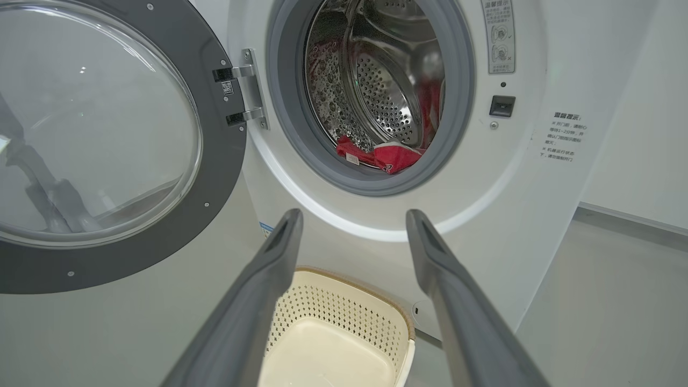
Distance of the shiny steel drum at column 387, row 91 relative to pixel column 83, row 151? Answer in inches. 25 inches
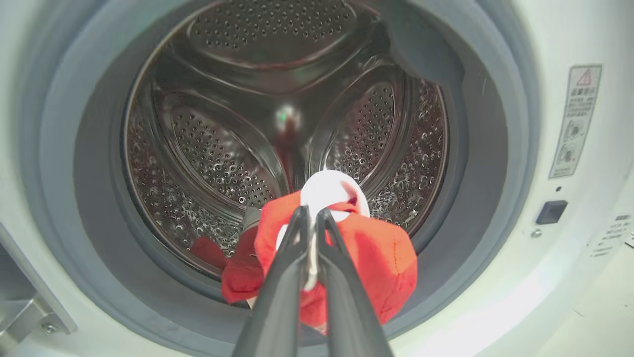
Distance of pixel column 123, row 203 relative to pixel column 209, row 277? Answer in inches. 4 inches
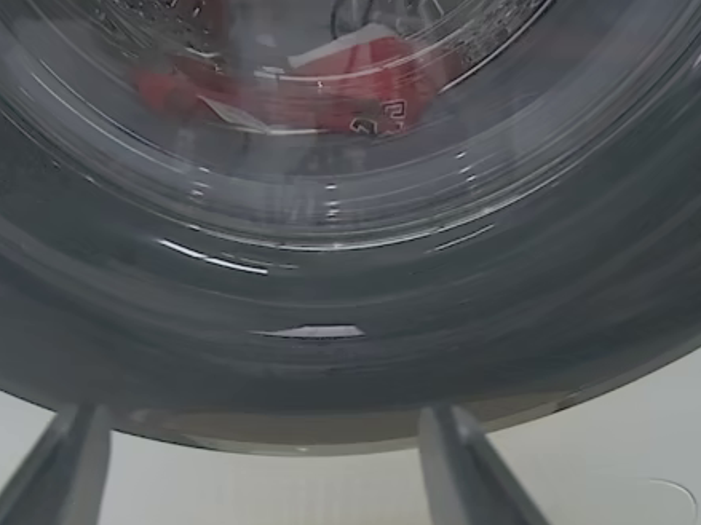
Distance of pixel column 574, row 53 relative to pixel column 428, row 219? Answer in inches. 3 inches
